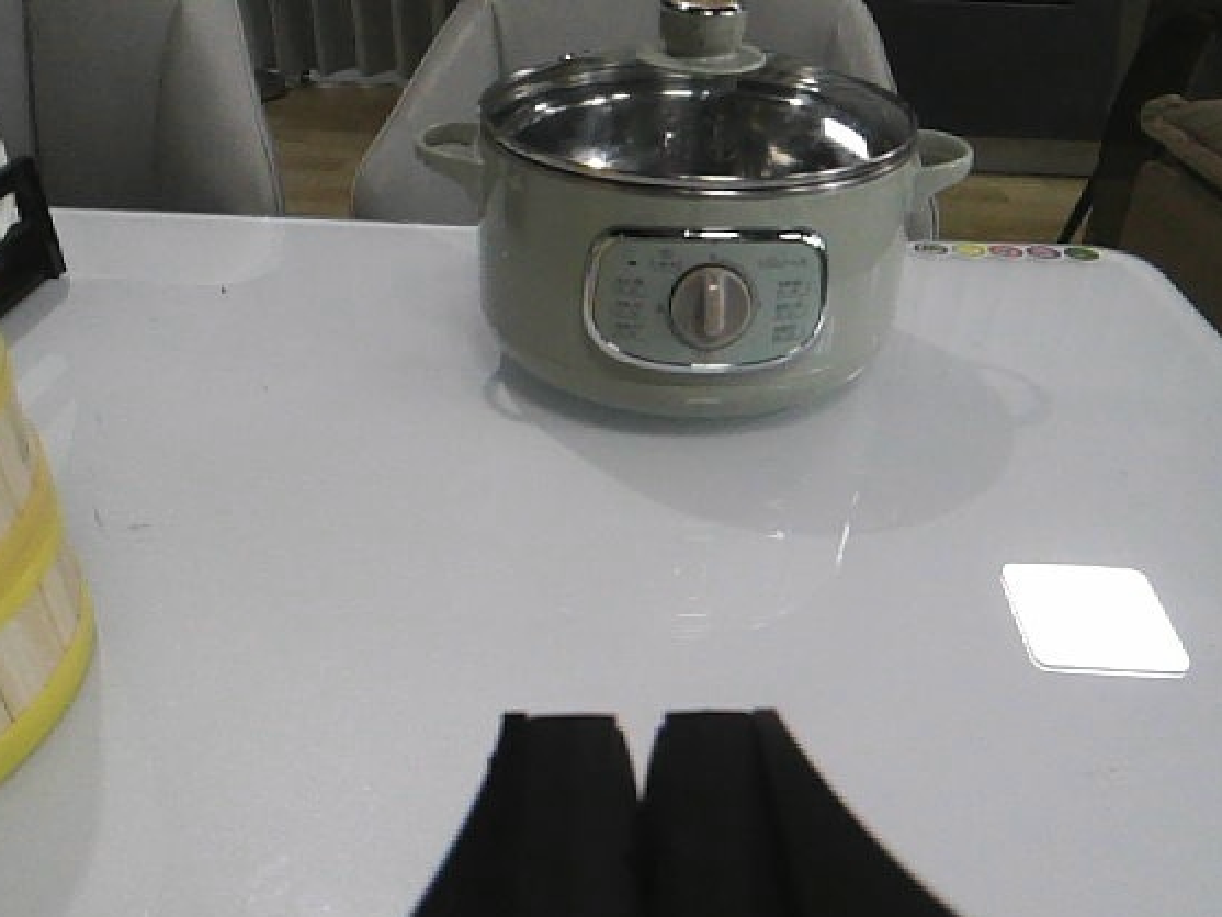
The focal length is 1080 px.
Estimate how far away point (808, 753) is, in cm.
40.5
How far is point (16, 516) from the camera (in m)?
0.386
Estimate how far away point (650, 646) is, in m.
0.454
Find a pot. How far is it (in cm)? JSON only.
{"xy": [696, 202], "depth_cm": 51.3}
